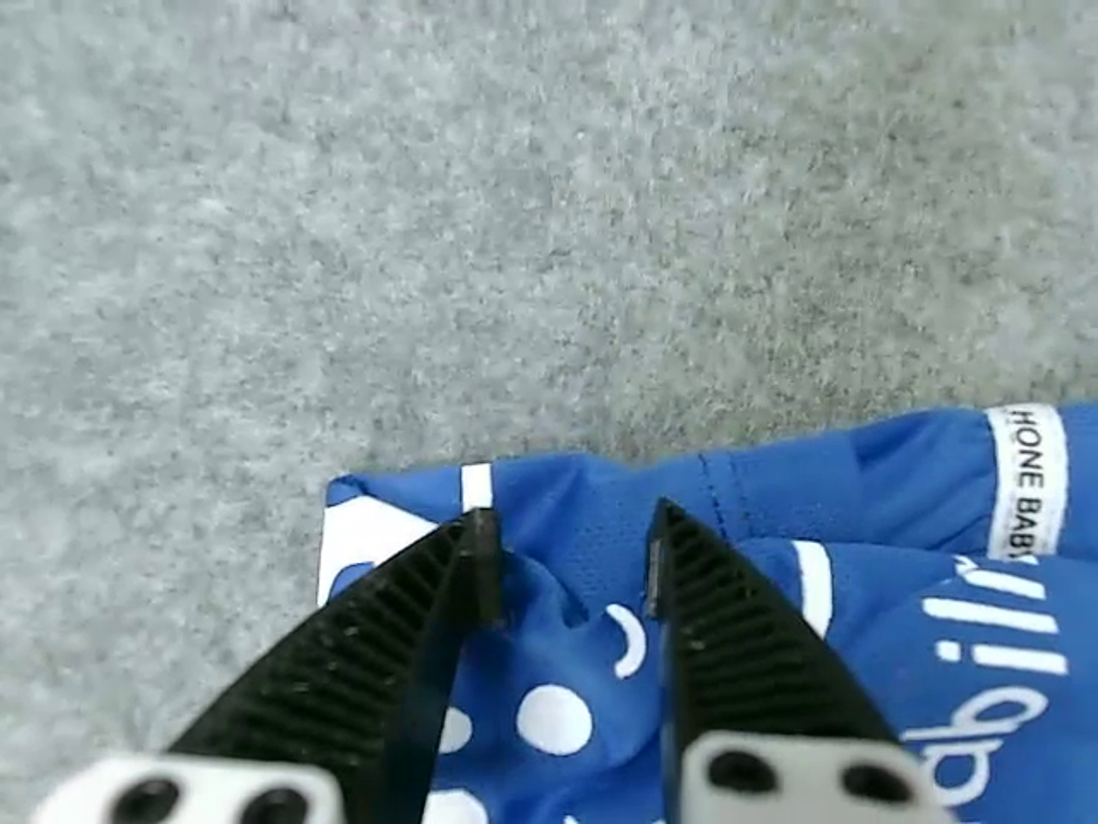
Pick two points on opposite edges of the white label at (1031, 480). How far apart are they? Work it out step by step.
True size ≈ 1.1 cm
Endpoints: (998, 481), (1068, 480)
Apparent size = √((1068 − 998)² + (481 − 480)²) = 70 px
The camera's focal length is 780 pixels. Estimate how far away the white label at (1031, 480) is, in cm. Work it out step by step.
Distance from the camera = focal length × true size / apparent size = 780 × 1.1 / 70 = 12.3 cm
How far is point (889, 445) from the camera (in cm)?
12.9
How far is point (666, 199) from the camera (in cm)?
14.4
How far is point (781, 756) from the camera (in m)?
0.075
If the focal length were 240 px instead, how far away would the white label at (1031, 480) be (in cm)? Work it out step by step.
Distance from the camera = focal length × true size / apparent size = 240 × 1.1 / 70 = 3.8 cm
